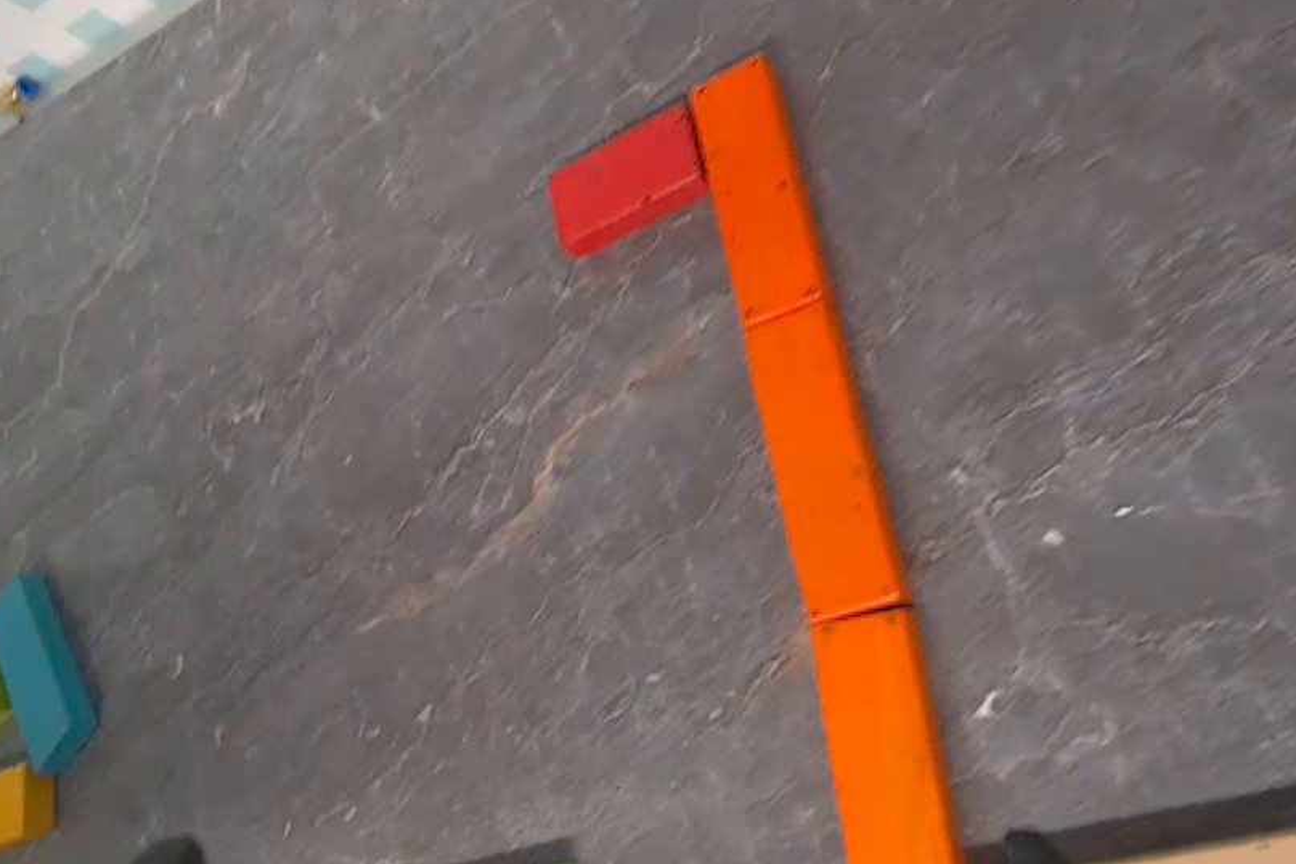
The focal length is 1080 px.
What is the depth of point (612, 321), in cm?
40.6
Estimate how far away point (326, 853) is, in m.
0.41
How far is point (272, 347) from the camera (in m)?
0.50
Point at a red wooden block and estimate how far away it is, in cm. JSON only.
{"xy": [635, 182], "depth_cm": 39.9}
